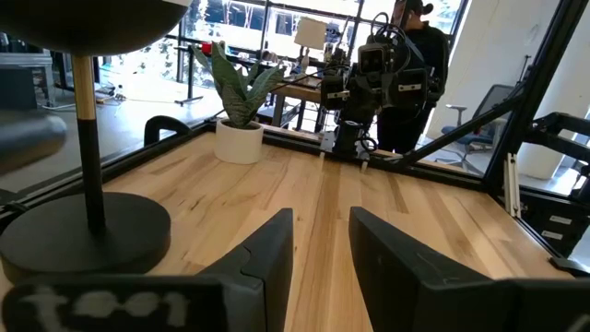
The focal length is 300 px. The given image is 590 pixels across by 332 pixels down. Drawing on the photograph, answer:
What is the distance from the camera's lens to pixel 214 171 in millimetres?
568

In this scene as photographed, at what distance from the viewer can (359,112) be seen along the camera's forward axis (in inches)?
27.58

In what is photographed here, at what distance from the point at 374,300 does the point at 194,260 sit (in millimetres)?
302

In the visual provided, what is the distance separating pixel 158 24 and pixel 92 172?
165 millimetres

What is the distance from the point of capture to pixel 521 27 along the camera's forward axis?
11.259 ft

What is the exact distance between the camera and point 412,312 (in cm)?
6.3

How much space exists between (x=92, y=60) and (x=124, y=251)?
0.599 feet

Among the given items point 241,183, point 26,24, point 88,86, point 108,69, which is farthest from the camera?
point 108,69

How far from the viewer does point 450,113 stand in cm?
365.4

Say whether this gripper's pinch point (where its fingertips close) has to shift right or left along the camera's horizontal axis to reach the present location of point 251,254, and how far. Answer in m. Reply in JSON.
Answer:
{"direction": "left", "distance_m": 0.021}

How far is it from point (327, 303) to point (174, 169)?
37.7cm

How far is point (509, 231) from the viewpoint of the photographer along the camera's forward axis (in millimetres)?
559

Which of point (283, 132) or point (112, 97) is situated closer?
point (283, 132)

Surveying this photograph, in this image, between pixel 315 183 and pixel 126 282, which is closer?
pixel 126 282

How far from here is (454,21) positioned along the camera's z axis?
3.588 m

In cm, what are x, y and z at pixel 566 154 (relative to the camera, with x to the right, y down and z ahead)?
(65.0, -3.6, 71.2)

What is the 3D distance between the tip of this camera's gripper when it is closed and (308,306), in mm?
236

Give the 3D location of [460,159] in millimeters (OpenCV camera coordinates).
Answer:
(1763, -113, 3203)

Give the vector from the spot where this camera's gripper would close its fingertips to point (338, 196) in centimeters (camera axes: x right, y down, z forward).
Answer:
(6.9, 3.3, 45.6)

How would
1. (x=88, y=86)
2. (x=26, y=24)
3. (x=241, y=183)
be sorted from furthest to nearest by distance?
1. (x=241, y=183)
2. (x=88, y=86)
3. (x=26, y=24)

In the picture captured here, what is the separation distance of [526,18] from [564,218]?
384.4 centimetres

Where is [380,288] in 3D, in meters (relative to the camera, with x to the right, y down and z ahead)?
(0.022, 0.031, 0.079)

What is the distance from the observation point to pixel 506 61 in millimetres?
3534

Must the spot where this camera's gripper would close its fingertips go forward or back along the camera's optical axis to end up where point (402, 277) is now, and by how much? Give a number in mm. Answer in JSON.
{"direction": "back", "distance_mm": 43}

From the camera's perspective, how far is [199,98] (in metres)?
4.469

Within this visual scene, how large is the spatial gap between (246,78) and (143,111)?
11.722 feet

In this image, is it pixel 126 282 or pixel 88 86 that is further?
pixel 88 86
